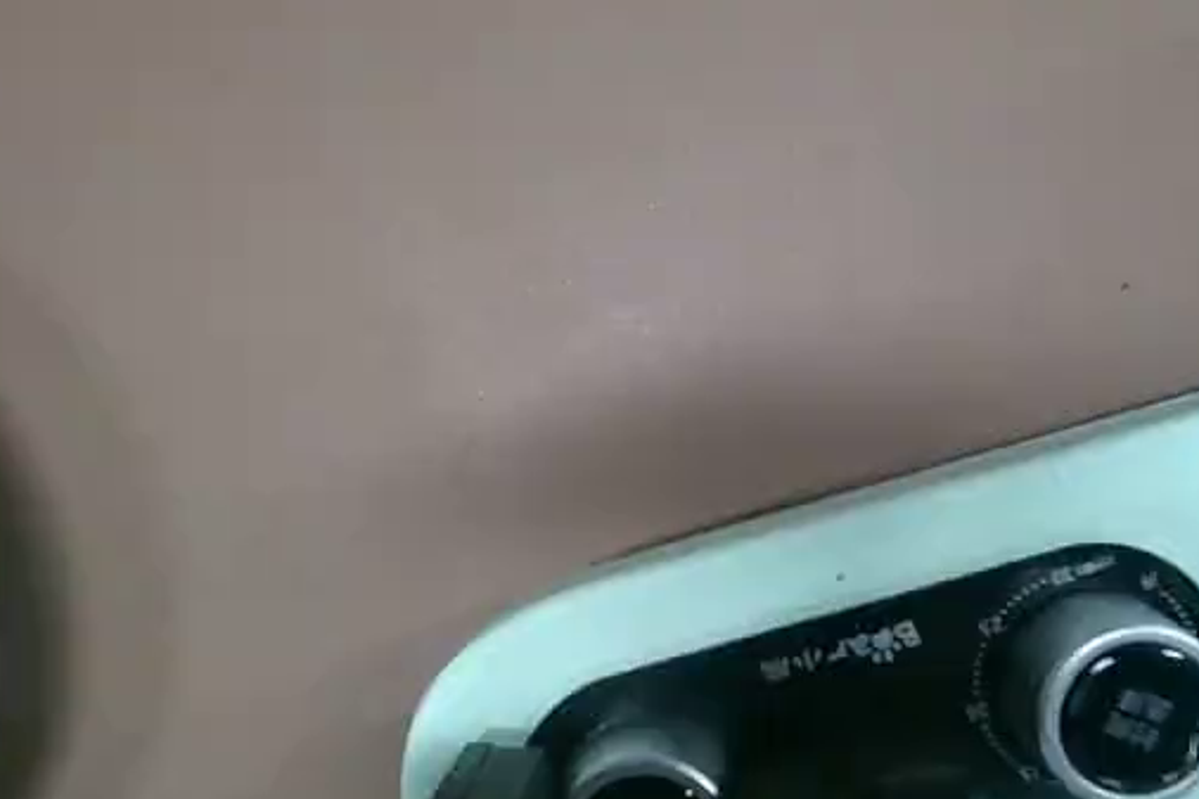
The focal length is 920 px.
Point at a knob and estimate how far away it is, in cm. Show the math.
Position in the image: (1117, 698)
Opposite edges: (1047, 767), (1184, 629)
Apparent span = sqrt((1184 - 1047)^2 + (767 - 629)^2) = 194 px
True span: about 3.1 cm
Distance = focal length * true span / apparent span = 920 * 3.1 / 194 = 14.7 cm
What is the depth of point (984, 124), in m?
0.21
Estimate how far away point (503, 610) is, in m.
0.23
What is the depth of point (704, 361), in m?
0.22
